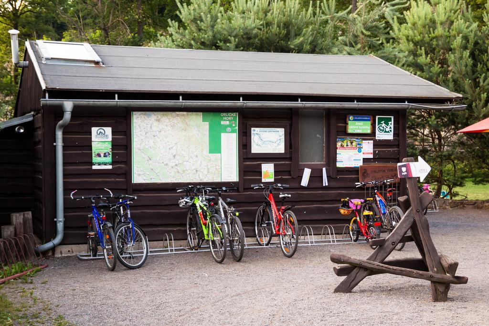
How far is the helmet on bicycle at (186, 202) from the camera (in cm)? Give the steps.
Endpoints: (178, 202), (192, 202)
Real span ≈ 24.4 cm
Span in pixels = 192 - 178 = 14 px
Focal length ≈ 580 px
Depth = focal length × real span / span in pixels = 580 × 24.4 / 14 = 1010.9 cm
